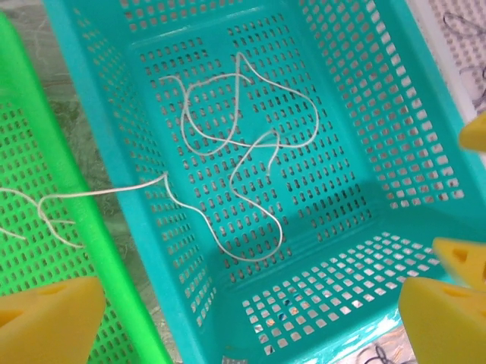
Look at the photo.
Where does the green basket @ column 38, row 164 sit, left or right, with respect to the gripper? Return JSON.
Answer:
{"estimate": "left"}
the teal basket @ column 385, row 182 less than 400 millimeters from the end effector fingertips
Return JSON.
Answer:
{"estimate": true}
